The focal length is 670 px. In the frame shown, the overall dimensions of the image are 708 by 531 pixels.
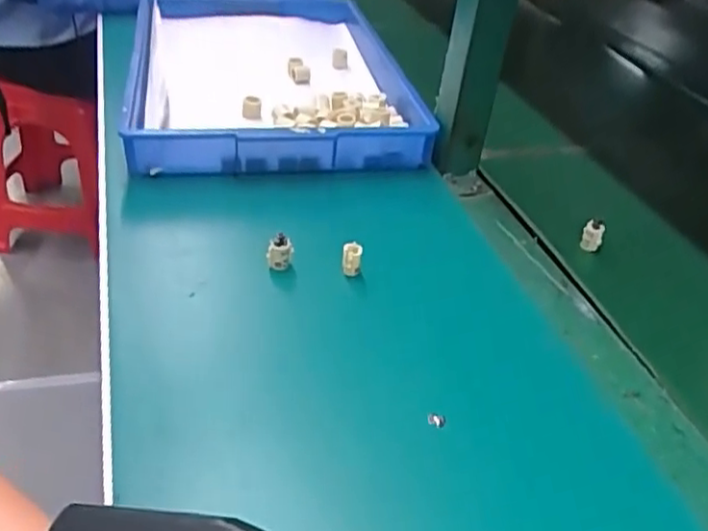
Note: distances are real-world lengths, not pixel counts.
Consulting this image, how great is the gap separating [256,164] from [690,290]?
744 mm

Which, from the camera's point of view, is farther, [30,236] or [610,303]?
[30,236]

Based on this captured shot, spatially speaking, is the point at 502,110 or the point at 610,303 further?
the point at 610,303

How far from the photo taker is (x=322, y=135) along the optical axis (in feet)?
1.973

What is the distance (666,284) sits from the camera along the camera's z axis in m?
1.029

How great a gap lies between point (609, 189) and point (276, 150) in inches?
19.12

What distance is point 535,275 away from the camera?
0.544 meters

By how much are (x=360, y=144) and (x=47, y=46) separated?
121.8 cm

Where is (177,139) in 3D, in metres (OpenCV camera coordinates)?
(-0.153, -0.109, 0.581)

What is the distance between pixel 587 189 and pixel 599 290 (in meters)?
0.218

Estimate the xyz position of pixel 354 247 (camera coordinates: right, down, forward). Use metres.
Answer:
(0.000, -0.013, 0.504)

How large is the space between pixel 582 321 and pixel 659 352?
698 mm

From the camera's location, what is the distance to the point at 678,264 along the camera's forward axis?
39.49 inches

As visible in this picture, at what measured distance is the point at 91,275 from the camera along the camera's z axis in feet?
5.474

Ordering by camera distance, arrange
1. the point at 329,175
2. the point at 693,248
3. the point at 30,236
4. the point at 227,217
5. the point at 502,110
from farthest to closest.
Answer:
1. the point at 30,236
2. the point at 693,248
3. the point at 502,110
4. the point at 329,175
5. the point at 227,217

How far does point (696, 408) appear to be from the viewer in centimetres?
114.2

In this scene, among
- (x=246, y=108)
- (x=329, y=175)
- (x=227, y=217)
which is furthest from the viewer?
(x=246, y=108)

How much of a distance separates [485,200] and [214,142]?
253mm

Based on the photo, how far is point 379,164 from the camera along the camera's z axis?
649 mm

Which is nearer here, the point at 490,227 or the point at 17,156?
the point at 490,227

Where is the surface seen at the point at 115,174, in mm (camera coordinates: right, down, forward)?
(-211, -81, 593)

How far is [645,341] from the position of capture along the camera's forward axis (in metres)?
1.096

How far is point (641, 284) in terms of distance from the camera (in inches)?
40.62
